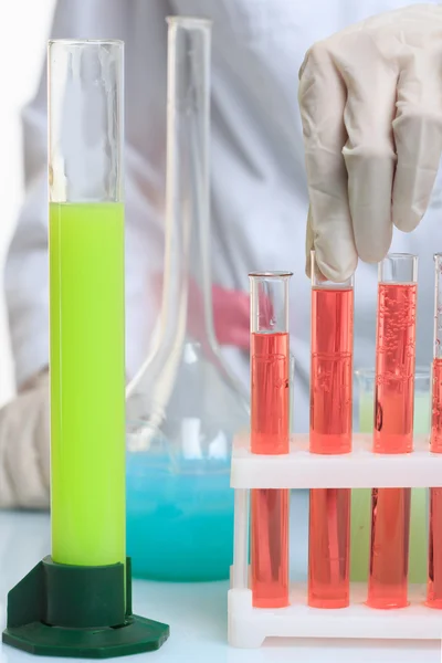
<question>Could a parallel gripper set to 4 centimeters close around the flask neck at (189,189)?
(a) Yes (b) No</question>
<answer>(a) Yes</answer>
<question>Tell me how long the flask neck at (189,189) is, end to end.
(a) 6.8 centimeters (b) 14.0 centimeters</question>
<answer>(b) 14.0 centimeters</answer>
